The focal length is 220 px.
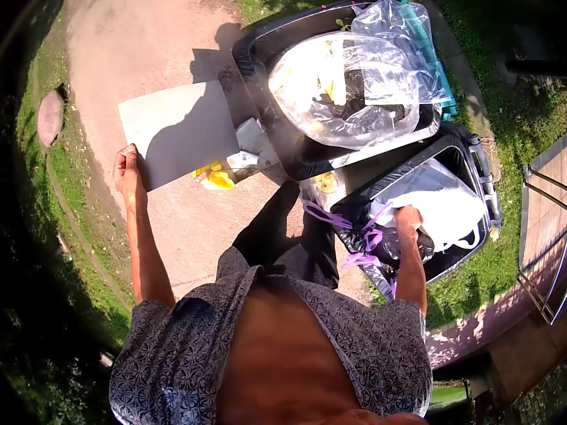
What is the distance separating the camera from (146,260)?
38.0 cm

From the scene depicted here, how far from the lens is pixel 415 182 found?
0.526 m

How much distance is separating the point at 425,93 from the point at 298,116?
0.365 m

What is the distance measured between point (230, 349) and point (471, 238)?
0.703m

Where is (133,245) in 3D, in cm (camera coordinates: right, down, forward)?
(-31.9, 7.0, 37.9)

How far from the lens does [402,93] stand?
1.541 feet

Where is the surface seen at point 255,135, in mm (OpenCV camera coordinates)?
(-182, -480, 1301)

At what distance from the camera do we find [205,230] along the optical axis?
5.435 feet

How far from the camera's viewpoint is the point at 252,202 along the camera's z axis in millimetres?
1520

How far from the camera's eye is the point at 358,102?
541mm

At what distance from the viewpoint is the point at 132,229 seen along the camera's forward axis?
38.3cm

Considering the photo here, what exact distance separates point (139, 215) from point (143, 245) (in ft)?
0.204

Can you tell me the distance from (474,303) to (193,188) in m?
3.085

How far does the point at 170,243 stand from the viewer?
182.5 centimetres

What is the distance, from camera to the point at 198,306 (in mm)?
287

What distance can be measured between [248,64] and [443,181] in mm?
648

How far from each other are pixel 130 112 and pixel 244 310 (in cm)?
48.5

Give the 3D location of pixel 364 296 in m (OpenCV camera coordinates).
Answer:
(0.710, 0.743, 1.726)
